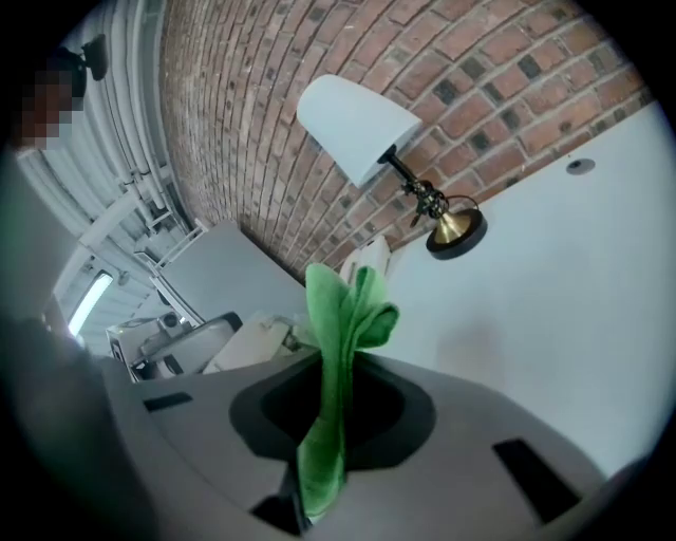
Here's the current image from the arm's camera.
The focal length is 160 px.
What's the camera's distance to the container seen at (255, 341)? (in cm) Answer: 9.3
Please compare the cloth seen at (343, 318) and the spot at pixel (261, 240) and say which is nearer to the camera. Answer: cloth seen at (343, 318)
I want to know how far the spot at pixel (296, 359) is from the camera. (in cm) Answer: 8.2
please estimate depth for the spot at pixel (313, 364)
(in cm) Answer: 8.4
Compute the depth of the spot at pixel (340, 161) in camera coordinates. (in cm) Answer: 23.7
distance from camera to the spot at pixel (365, 327)? (in cm) Answer: 9.7
